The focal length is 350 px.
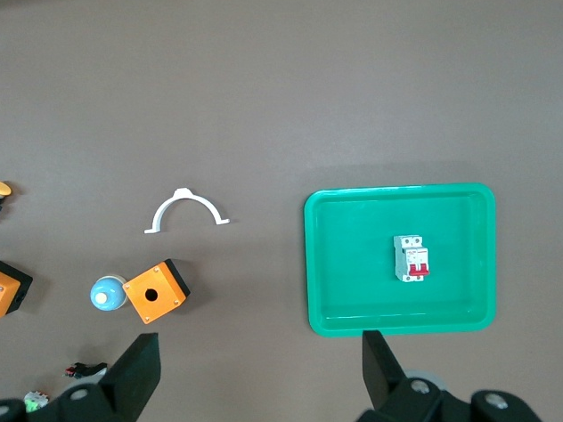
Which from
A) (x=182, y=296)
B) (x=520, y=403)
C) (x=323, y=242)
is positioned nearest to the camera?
(x=520, y=403)

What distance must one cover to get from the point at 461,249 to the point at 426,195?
0.123 metres

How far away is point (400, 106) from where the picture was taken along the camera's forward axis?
61.3 centimetres

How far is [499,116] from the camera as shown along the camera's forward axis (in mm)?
610

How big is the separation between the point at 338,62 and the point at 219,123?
0.237 m

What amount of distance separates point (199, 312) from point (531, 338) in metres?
0.622

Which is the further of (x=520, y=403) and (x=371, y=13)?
(x=371, y=13)

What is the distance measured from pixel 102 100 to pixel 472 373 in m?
0.851

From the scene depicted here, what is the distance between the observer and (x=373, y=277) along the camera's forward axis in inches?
24.90

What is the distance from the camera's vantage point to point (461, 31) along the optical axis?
602 millimetres

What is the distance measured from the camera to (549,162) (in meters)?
0.614

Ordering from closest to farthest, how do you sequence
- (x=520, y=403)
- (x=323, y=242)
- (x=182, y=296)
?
1. (x=520, y=403)
2. (x=182, y=296)
3. (x=323, y=242)

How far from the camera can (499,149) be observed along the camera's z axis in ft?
2.015

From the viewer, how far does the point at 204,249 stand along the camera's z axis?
25.00 inches

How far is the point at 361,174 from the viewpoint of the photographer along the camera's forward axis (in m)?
0.622

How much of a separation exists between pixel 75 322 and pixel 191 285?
0.772 feet

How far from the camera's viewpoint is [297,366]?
646 millimetres

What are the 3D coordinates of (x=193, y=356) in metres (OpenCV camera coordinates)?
(-0.166, 0.275, 0.648)

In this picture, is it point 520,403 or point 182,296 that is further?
point 182,296

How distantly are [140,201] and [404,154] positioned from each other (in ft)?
1.601

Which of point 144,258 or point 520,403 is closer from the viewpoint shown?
point 520,403

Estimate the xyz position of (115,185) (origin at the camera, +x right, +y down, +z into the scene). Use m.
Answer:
(-0.304, -0.046, 0.630)

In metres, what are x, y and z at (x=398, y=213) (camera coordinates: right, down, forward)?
(0.213, 0.004, 0.625)
